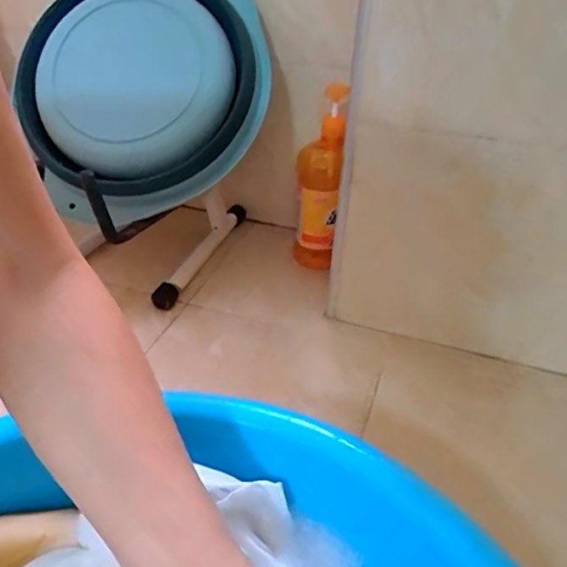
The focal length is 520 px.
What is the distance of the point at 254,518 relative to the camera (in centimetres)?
37.2

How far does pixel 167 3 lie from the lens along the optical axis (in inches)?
28.95

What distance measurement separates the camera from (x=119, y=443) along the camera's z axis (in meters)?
0.276

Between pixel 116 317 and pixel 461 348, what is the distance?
1.733 ft

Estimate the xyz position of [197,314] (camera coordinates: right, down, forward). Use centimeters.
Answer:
(-12.7, 4.6, 75.8)

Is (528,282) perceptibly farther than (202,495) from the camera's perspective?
Yes

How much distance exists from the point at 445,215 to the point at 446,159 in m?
0.075

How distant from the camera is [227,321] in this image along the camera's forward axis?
29.20 inches

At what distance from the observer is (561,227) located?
589 millimetres

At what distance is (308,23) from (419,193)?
306 mm

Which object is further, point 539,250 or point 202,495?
point 539,250

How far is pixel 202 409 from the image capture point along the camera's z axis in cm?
39.2

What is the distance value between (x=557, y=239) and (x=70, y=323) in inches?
21.31

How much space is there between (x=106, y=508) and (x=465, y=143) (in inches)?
19.47

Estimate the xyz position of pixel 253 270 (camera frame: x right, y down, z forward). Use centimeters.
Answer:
(-5.2, -2.2, 89.2)

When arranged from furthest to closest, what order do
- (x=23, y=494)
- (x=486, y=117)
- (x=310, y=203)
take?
(x=310, y=203), (x=486, y=117), (x=23, y=494)

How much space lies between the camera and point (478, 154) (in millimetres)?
567

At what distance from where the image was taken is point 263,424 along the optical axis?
38.2cm

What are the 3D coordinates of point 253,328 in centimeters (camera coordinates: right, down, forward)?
(-4.2, 6.3, 72.2)

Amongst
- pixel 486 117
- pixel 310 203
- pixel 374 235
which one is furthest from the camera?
pixel 310 203

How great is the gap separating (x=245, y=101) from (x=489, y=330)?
1.454 feet

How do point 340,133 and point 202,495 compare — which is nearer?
point 202,495

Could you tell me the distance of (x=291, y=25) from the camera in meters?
0.767
